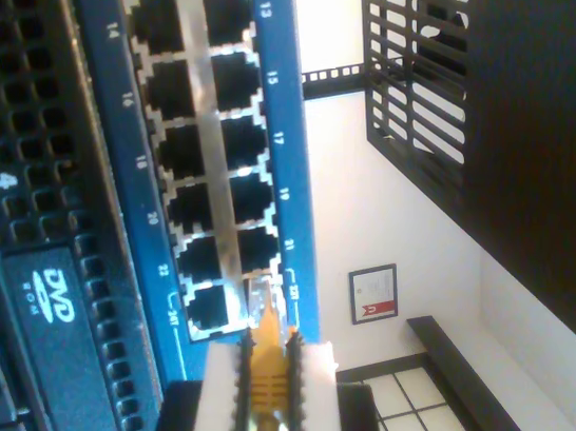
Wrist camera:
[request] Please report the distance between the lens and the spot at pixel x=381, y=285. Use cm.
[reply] It's roughly 543.3 centimeters from the lens.
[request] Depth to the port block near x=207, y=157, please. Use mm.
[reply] The port block near x=207, y=157 sits about 144 millimeters away.
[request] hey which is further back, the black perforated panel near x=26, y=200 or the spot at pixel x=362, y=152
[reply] The spot at pixel x=362, y=152 is more distant.
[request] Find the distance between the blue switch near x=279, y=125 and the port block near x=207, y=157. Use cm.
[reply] I get 1.8 centimeters.
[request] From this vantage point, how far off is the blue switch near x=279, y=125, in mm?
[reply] Roughly 145 millimeters from the viewpoint.
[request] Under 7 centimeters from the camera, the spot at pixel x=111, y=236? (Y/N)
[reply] N.
